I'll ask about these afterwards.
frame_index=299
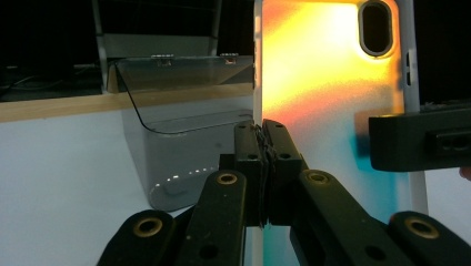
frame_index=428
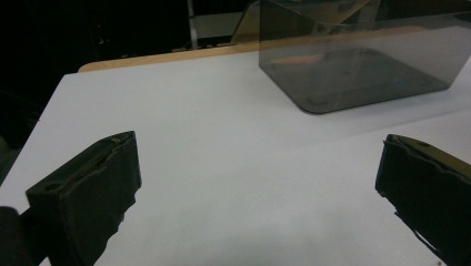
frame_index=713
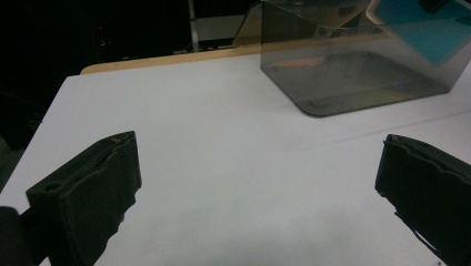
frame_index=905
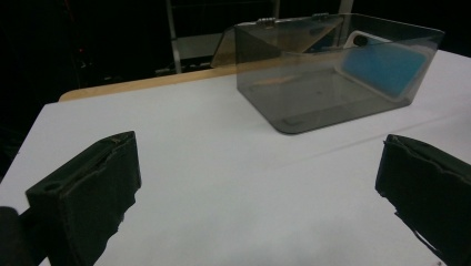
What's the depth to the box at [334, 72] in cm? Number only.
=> 25.4
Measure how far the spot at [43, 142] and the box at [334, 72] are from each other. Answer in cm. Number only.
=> 34.5
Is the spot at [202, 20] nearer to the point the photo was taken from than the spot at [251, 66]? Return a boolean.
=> false
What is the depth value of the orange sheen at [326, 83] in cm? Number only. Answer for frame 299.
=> 15.7
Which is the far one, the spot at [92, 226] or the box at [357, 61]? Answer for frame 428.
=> box at [357, 61]
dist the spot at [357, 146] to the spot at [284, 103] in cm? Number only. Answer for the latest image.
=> 9.5
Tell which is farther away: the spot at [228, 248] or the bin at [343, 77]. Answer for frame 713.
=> bin at [343, 77]
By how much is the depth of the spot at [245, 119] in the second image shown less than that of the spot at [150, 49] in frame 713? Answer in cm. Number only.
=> 135.1
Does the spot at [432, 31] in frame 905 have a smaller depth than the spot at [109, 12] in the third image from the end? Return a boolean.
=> true
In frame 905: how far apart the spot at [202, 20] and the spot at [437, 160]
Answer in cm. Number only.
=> 176.0
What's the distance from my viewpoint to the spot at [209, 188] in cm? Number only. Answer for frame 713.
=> 19.5
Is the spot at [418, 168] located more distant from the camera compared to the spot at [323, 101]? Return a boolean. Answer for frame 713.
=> false
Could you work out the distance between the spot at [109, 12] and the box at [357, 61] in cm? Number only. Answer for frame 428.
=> 171.4
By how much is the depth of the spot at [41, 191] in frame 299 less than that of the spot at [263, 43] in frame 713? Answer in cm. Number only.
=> 11.2
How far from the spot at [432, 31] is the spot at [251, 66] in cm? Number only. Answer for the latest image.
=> 23.4
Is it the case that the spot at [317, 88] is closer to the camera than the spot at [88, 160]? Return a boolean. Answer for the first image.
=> true
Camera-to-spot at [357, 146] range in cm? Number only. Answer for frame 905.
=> 26.8
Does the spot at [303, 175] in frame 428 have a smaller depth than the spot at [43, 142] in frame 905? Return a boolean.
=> true
